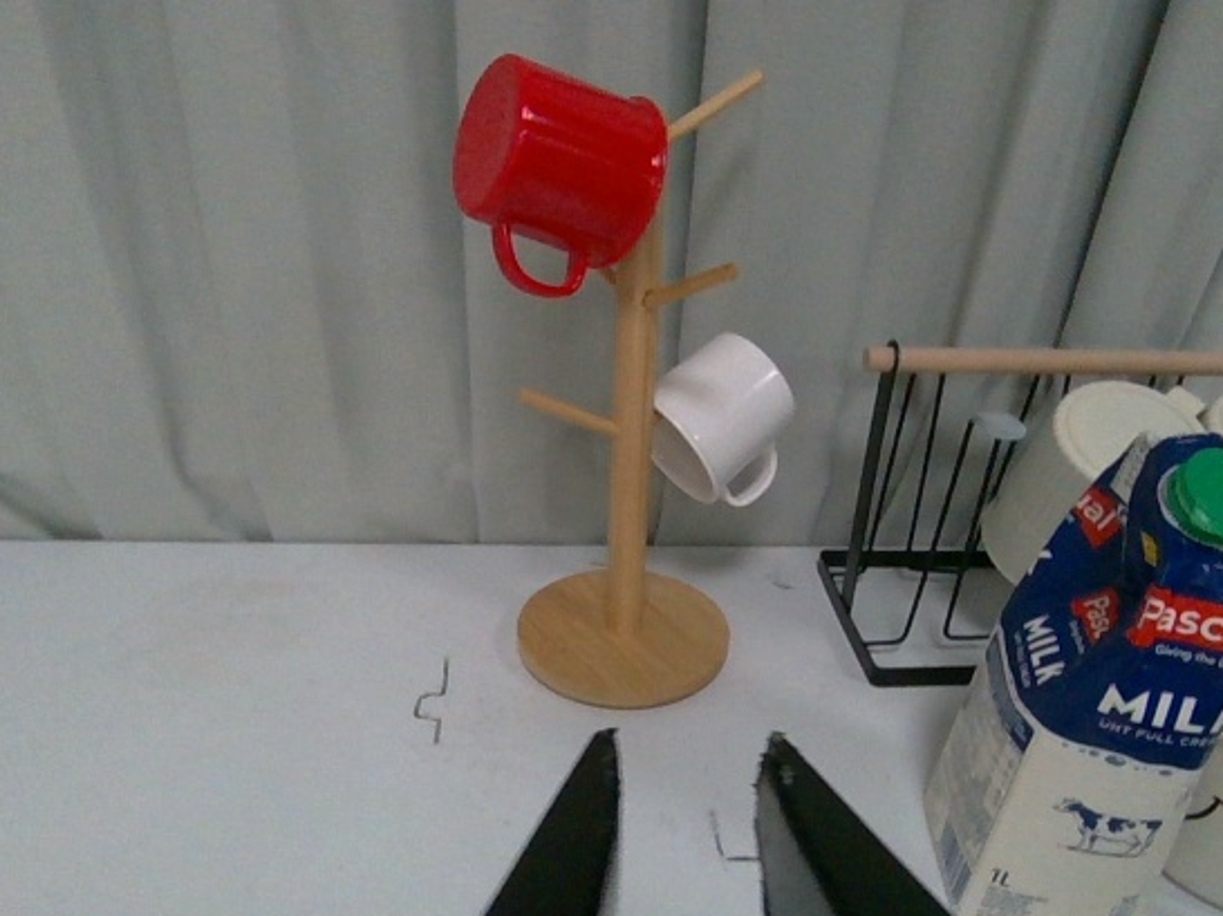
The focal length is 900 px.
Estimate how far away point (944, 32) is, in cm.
44.8
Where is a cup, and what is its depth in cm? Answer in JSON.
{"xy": [722, 404], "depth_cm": 46.2}
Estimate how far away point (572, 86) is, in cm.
35.8
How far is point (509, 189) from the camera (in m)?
0.355
